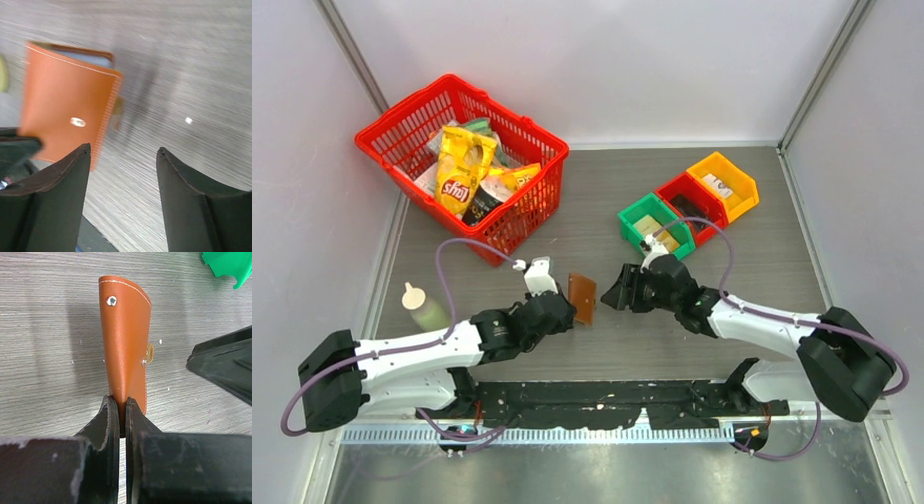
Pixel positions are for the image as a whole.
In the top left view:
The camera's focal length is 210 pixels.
Am I, at my fingertips, closer than 10 cm to the holder at (67, 115)?
yes
